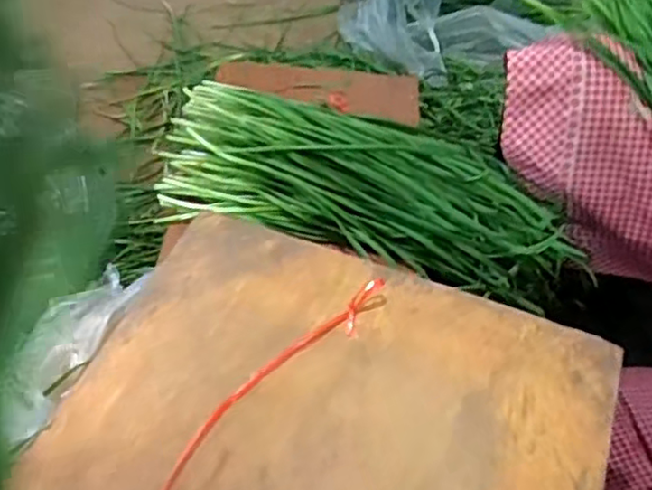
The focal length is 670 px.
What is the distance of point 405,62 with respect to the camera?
51.71 inches

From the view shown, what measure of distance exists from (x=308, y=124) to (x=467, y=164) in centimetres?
18.9

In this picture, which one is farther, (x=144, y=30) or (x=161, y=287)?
(x=144, y=30)

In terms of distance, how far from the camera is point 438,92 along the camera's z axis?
123.5 centimetres

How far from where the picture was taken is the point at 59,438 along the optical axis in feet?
1.60

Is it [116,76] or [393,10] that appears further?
[116,76]

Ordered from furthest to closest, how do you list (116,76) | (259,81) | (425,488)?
(116,76) > (259,81) > (425,488)

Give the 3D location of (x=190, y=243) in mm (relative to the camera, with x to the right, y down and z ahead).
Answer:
(-122, -1, 599)

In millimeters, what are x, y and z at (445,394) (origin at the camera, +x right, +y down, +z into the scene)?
(90, 112, 501)

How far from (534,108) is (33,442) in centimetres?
55.8

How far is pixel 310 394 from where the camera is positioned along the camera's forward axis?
0.51m

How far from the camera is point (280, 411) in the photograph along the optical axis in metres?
0.50

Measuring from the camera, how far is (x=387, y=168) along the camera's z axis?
0.76 metres

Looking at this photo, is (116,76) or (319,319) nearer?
(319,319)

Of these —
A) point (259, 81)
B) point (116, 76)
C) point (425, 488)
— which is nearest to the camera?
point (425, 488)

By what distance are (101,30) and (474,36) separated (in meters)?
0.86

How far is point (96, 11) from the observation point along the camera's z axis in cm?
160.8

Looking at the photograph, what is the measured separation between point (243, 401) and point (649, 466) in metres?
0.40

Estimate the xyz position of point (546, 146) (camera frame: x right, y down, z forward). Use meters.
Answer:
(0.237, -0.106, 0.715)

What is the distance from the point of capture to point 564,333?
0.54m

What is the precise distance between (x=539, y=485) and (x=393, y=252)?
319 millimetres

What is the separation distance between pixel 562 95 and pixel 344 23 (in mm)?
949

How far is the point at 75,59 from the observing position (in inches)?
59.27
